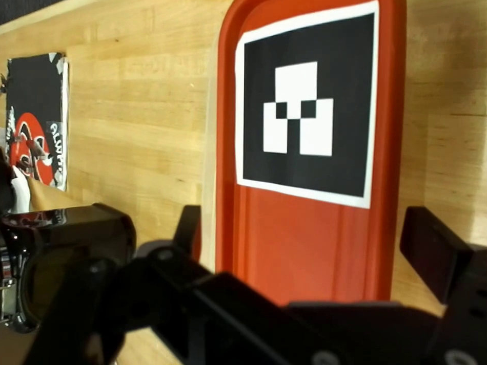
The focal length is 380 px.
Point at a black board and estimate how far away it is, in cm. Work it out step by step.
Position in the image: (37, 93)
Edge pixels: (36, 56), (36, 178)
Apparent size = 178 - 56 = 122 px
Actual size: about 21.4 cm
Distance from the camera = focal length * actual size / apparent size = 380 * 21.4 / 122 = 66.7 cm
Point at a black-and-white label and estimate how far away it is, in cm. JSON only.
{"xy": [306, 109], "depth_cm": 20.0}
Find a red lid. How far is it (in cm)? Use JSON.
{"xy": [303, 216], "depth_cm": 20.9}
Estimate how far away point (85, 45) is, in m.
0.534
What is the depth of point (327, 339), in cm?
7.5
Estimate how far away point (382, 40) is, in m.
0.163
